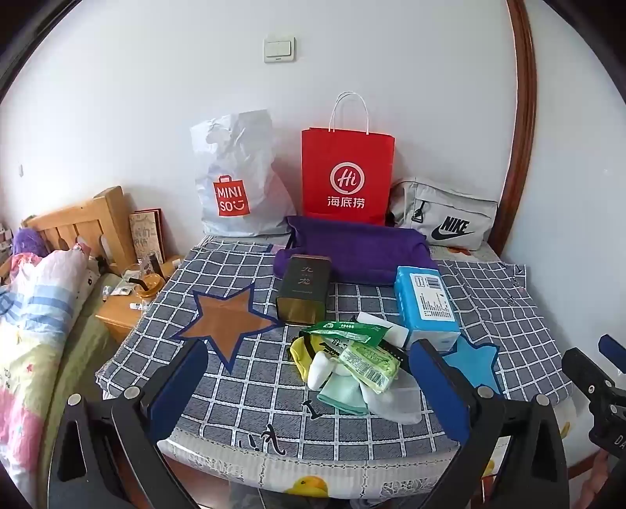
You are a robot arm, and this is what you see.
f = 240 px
From the look of it, the surface at x=472, y=132 is 0.534 metres from the camera.
Looking at the surface at x=237, y=363 and the surface at x=486, y=175, the one further back is the surface at x=486, y=175.
Comparing how far the surface at x=182, y=388 and the surface at x=269, y=227 are from the camera, the farther is the surface at x=269, y=227.
The estimated depth of the surface at x=198, y=251 from the camera is 0.560 metres.
The estimated depth of the surface at x=216, y=191 from the camera is 0.530 metres.
